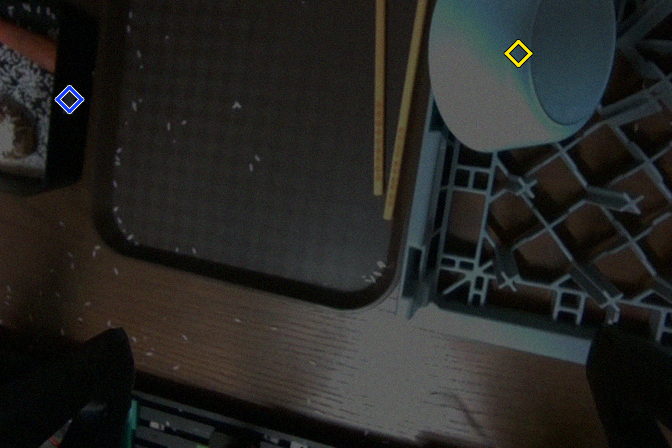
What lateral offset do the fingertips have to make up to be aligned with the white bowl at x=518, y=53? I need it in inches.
Seen from the wrist camera, the white bowl at x=518, y=53 is offset from the fingertips by 2.8in to the right.
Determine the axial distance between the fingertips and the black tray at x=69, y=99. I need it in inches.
The approach-axis offset between the TCP and the black tray at x=69, y=99 is 12.5in.
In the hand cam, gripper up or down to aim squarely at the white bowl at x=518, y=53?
As shown by the wrist cam, the gripper reaches the white bowl at x=518, y=53 in aim by moving up.
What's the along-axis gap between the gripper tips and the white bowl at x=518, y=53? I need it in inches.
Counting only the direction the gripper points, the white bowl at x=518, y=53 is ahead of the jaw tips by 5.6in.
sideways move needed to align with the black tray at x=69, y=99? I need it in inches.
I need to move sideways to line up with the black tray at x=69, y=99, and the move is 10.6in to the left.
